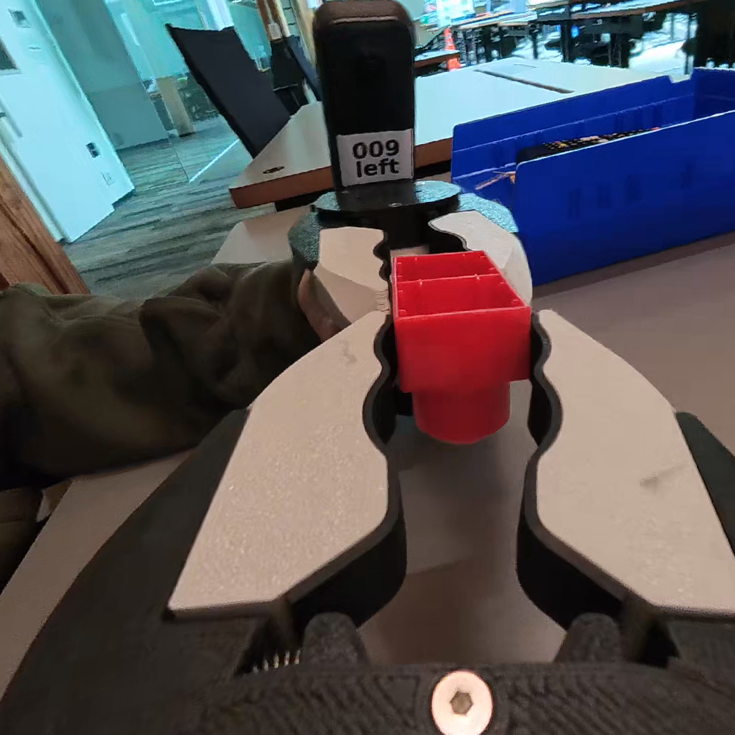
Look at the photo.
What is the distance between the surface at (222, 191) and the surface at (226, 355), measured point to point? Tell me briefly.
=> The surface at (226, 355) lies at a distance from the surface at (222, 191) of about 4742 millimeters.
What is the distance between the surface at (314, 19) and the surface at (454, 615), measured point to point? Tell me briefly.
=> The surface at (454, 615) lies at a distance from the surface at (314, 19) of about 253 millimeters.
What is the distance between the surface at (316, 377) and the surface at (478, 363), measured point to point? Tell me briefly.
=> The surface at (478, 363) lies at a distance from the surface at (316, 377) of about 38 millimeters.
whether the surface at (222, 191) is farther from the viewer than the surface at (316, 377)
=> Yep.
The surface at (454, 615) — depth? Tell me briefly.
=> Along the camera's viewing axis, the surface at (454, 615) is 203 millimeters out.
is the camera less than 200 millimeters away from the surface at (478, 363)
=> Yep.
